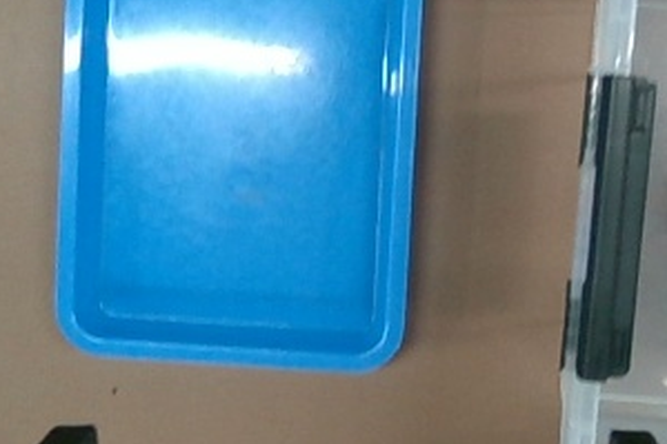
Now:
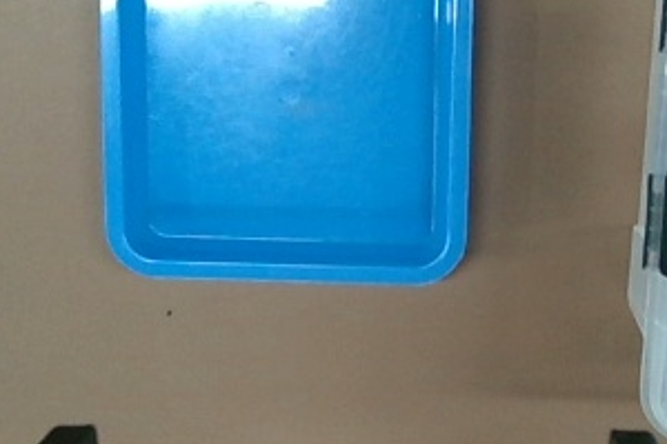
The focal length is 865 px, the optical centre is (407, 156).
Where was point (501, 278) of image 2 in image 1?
[438, 367]
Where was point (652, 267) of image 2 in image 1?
[568, 369]
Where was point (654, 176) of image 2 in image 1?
[572, 282]
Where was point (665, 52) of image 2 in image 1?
[585, 165]
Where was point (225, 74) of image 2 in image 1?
[179, 161]
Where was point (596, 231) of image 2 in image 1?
[531, 325]
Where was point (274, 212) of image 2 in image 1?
[221, 295]
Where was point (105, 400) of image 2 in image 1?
out of view
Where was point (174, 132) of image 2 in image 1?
[127, 215]
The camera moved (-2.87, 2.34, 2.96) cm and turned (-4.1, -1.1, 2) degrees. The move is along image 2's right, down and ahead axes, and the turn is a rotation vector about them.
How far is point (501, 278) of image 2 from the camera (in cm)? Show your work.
In image 1: (438, 367)
Lens distortion: small
Corrected for the turn = (438, 367) rotated by (4.1, 1.1, -2) degrees = (460, 301)
Parallax in x = 460 − 501 = -41 px
Pixels from centre = 460 − 407 = 53 px
Depth = (focal length × move right − pixels from centre × move ahead) / parallax = (865 × (-2.87) − 53 × 2.96) / (-41) = (-2482.55 − 156.88) / (-41) = -2639.43 / (-41) = 64.4 cm
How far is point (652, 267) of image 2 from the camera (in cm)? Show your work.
In image 1: (568, 369)
Lens distortion: small
Corrected for the turn = (568, 369) rotated by (4.1, 1.1, -2) degrees = (589, 299)
Parallax in x = 589 − 652 = -63 px
Pixels from centre = 589 − 407 = 182 px
Depth = (focal length × move right − pixels from centre × move ahead) / parallax = (865 × (-2.87) − 182 × 2.96) / (-63) = (-2482.55 − 538.72) / (-63) = -3021.27 / (-63) = 48.0 cm
